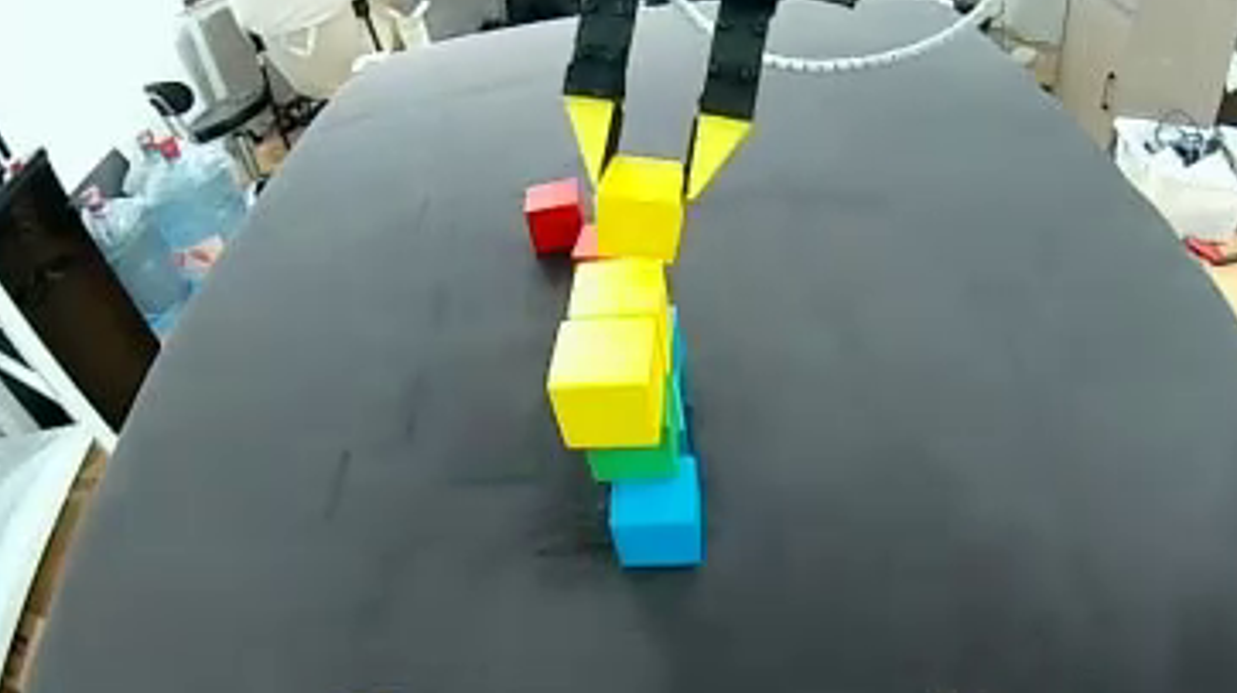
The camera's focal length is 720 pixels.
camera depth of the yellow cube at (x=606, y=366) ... 21.1cm
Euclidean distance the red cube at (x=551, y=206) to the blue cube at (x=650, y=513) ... 21.5cm
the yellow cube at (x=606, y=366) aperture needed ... 3.4cm
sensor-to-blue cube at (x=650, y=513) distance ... 24.8cm
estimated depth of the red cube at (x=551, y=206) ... 38.2cm
